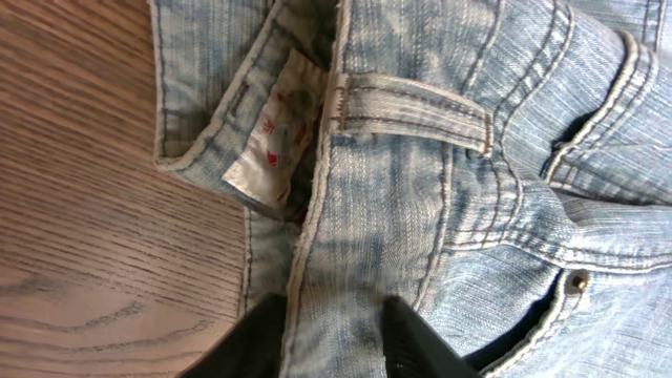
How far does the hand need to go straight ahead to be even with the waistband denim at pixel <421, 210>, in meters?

about 0.021 m

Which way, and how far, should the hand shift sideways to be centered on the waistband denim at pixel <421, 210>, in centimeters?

right by 2.7 cm

